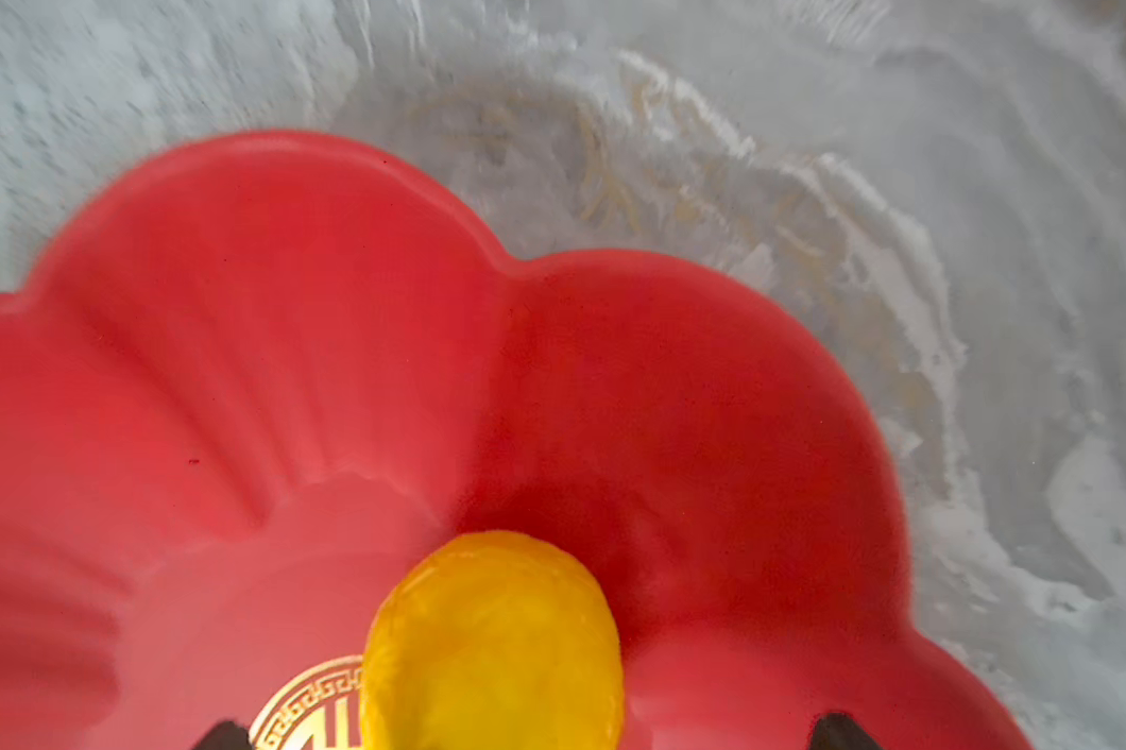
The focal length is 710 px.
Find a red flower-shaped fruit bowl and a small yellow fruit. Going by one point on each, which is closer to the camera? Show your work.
Red flower-shaped fruit bowl: at (54, 521), depth: about 15.4 cm
Small yellow fruit: at (493, 663), depth: about 11.9 cm
Comparison: 11.9 < 15.4
Closer: small yellow fruit
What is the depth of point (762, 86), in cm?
17.7
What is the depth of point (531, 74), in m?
0.178
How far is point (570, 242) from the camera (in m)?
0.175
